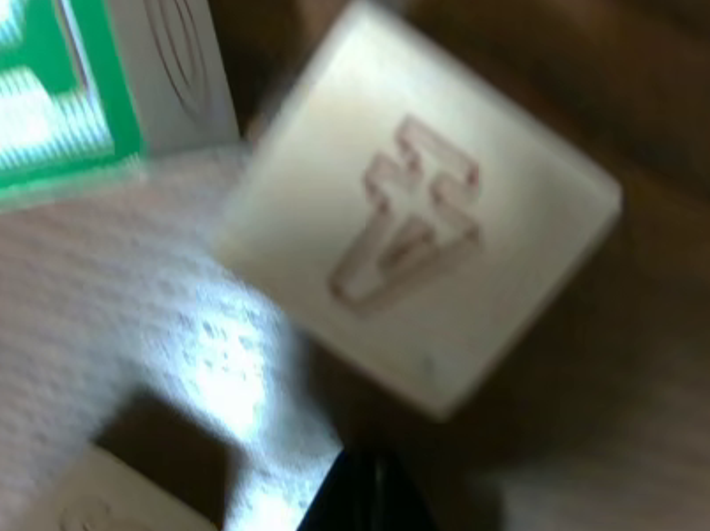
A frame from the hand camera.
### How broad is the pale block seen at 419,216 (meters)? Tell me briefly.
The breadth of the pale block seen at 419,216 is about 0.030 m.

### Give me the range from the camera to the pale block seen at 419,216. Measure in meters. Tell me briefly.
The distance from the camera to the pale block seen at 419,216 is 0.052 m.

